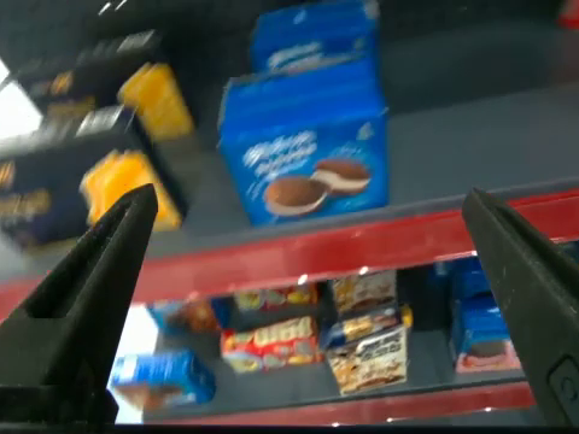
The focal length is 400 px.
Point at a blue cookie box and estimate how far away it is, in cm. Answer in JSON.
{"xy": [306, 34], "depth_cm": 35.5}
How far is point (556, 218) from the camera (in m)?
0.290
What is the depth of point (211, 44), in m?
0.509
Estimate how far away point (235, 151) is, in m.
0.268
